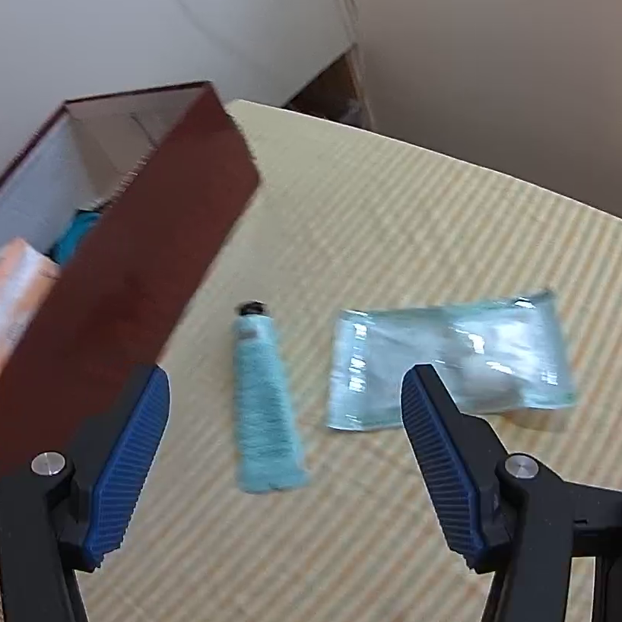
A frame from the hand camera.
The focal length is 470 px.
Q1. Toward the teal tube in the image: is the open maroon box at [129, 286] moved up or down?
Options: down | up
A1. down

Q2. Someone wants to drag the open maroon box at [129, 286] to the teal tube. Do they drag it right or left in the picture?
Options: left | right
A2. right

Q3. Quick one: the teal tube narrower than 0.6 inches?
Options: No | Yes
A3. No

